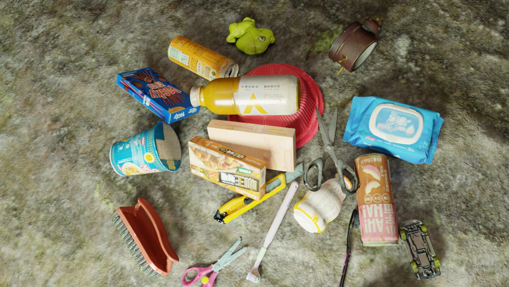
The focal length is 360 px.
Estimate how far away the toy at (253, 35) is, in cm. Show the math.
Edge pixels: (230, 24), (267, 47)
Physical size across the view ≈ 9.2 cm
Size in pixels = √((267 − 230)² + (47 − 24)²) = 44 px
Depth = focal length × physical size / size in pixels = 360 × 9.2 / 44 = 75.3 cm
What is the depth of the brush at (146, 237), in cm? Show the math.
Edge pixels: (127, 206), (167, 274)
Physical size across the view ≈ 14.3 cm
Size in pixels = √((167 − 127)² + (274 − 206)²) = 79 px
Depth = focal length × physical size / size in pixels = 360 × 14.3 / 79 = 65.2 cm
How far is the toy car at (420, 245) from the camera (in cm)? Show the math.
Edge pixels: (408, 220), (431, 278)
Physical size across the view ≈ 9.9 cm
Size in pixels = √((431 − 408)² + (278 − 220)²) = 62 px
Depth = focal length × physical size / size in pixels = 360 × 9.9 / 62 = 57.5 cm
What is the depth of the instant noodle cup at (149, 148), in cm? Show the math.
Edge pixels: (109, 151), (181, 151)
Physical size across the view ≈ 13.8 cm
Size in pixels = 181 − 109 = 72 px
Depth = focal length × physical size / size in pixels = 360 × 13.8 / 72 = 69.0 cm
